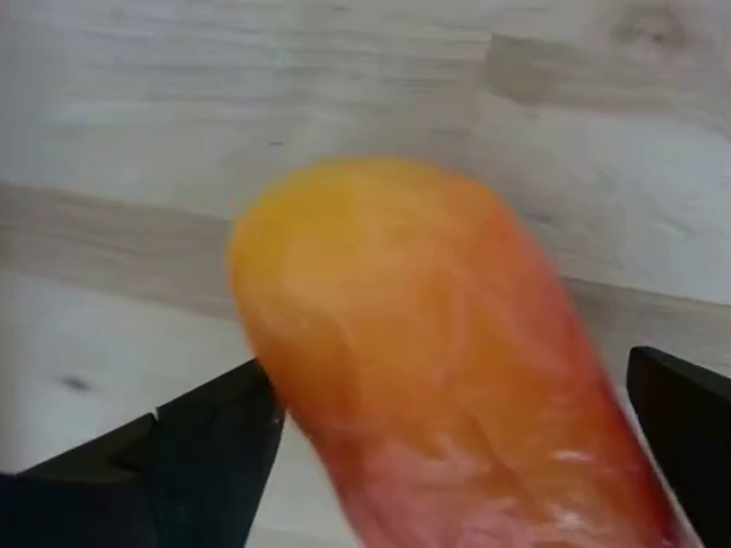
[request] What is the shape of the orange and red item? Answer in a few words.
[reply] Long with a rounded end
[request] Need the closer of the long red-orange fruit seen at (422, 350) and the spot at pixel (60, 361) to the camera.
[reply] the long red-orange fruit seen at (422, 350)
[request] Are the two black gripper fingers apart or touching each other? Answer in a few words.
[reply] Apart
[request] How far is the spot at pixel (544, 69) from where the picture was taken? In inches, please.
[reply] ~3.4 inches
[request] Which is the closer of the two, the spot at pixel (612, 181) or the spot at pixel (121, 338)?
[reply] the spot at pixel (612, 181)
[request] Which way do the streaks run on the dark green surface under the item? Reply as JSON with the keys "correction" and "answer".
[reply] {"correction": "The surface is not dark green; it is pale wood.", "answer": "The grain runs roughly from left to right across the photo."}
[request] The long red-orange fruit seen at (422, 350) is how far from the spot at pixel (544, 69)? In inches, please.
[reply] ~2.3 inches
